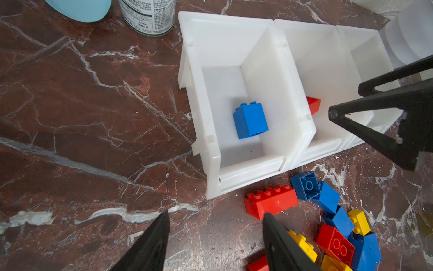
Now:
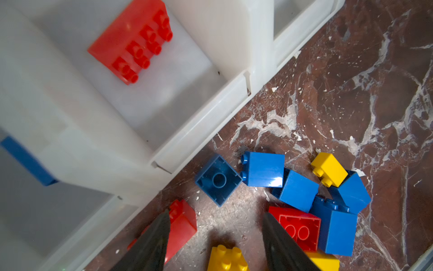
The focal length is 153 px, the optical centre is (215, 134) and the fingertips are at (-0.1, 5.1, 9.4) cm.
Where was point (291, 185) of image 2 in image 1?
[340, 215]
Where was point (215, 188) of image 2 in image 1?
[305, 189]
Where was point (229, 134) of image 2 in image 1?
[310, 166]
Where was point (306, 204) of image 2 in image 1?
[346, 233]
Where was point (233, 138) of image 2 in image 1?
[312, 170]
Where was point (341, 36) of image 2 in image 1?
[372, 151]
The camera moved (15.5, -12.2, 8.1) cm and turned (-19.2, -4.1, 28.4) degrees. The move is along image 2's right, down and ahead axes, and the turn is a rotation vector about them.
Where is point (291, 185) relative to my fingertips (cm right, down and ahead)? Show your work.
Same point in image 1: (340, 215)
Lens distortion: small
Without the rotation = (340, 215) rotated by (19.2, 4.1, -28.4) degrees = (364, 92)
Parallax in y = 92 - 185 = -93 px
Pixels from centre = 92 - 134 = -42 px
Depth = (focal length × move down - pixels from centre × move ahead) / parallax = (153 × (-12.2) - (-42) × 8.1) / (-93) = (-1866.6 - (-340.2)) / (-93) = -1526.4 / (-93) = 16.4 cm
Right of the camera ≈ 8.2 cm
Down from the camera ≈ 5.2 cm
Offset = (right, down, depth) - fingertips = (8.2, 5.2, 16.4) - (-0.1, 5.1, 9.4) = (8.3, 0.1, 7.0) cm
Would closing now pinch that exact spot? no
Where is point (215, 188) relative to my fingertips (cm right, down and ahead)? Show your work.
Same point in image 1: (305, 189)
Lens distortion: small
Without the rotation = (305, 189) rotated by (19.2, 4.1, -28.4) degrees = (322, 86)
Parallax in x = 322 - 215 = 107 px
Pixels from centre = 322 - 215 = 107 px
Depth = (focal length × move right - pixels from centre × move ahead) / parallax = (153 × 15.5 - 107 × 8.1) / 107 = (2371.5 - 866.7) / 107 = 1504.8 / 107 = 14.1 cm
Right of the camera ≈ 0.0 cm
Down from the camera ≈ 4.7 cm
Offset = (right, down, depth) - fingertips = (0.0, 4.7, 14.1) - (-0.1, 5.1, 9.4) = (0.1, -0.4, 4.7) cm
Would closing now pinch that exact spot? no
